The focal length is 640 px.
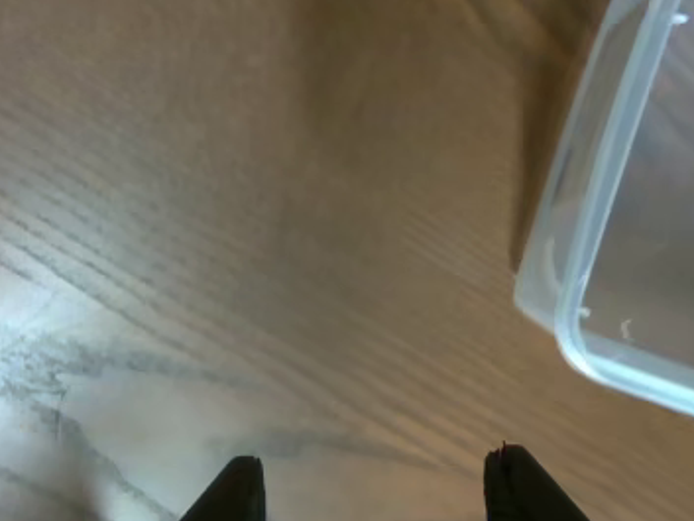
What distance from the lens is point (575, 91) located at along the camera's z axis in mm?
283

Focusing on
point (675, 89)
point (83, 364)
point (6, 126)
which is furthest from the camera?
point (675, 89)

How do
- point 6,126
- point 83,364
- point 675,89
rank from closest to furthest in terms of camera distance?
point 6,126 → point 83,364 → point 675,89

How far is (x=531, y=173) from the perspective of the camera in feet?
0.946

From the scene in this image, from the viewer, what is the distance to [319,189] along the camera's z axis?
0.270 m

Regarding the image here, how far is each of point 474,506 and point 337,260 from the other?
0.491 feet

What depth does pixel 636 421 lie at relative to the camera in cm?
33.2

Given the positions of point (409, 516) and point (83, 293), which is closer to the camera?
point (83, 293)

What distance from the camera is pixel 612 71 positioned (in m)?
0.277

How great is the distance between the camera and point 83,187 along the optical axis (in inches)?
9.91

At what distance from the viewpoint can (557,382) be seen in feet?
1.037

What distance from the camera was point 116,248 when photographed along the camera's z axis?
0.259 meters

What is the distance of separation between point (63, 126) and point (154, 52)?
43 millimetres

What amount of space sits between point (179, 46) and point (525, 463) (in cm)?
21.5

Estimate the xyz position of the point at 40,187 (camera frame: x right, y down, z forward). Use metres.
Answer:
(-0.114, -0.027, 0.249)

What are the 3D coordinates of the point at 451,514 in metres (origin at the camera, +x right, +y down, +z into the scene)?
(0.053, 0.128, 0.320)

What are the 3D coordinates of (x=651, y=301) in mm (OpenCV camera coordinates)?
(158, 21, 318)

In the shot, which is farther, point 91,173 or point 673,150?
point 673,150

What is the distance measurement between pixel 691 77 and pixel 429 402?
7.93 inches

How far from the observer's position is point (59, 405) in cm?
26.8

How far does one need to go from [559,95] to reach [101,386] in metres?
0.234

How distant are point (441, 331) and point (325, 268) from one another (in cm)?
6.4
